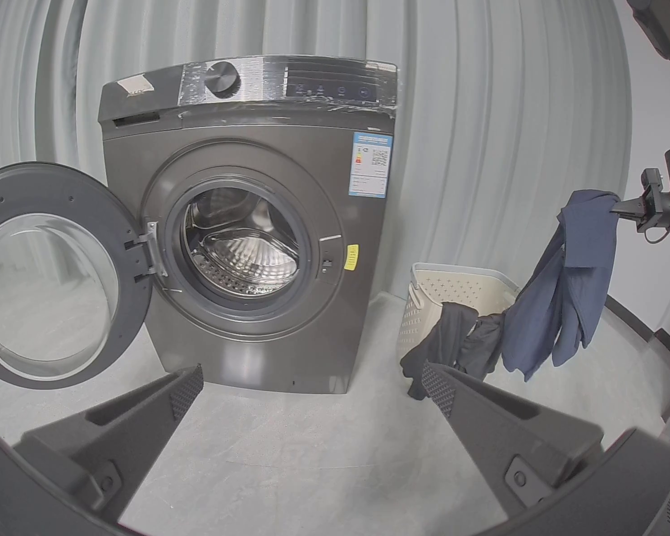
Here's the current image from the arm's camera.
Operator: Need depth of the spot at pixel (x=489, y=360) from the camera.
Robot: 0.603 m.
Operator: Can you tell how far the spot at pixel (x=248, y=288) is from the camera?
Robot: 0.626 m.
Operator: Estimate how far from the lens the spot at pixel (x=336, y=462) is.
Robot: 0.509 m.
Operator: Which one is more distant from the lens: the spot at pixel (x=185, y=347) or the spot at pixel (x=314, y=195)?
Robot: The spot at pixel (x=185, y=347).
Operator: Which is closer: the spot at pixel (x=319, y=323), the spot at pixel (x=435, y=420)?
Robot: The spot at pixel (x=319, y=323).
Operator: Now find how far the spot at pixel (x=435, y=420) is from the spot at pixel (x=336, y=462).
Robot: 0.327 m.
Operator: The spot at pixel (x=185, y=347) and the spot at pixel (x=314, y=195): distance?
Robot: 0.541 m.
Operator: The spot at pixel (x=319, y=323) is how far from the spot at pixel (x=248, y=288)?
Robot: 0.235 m.
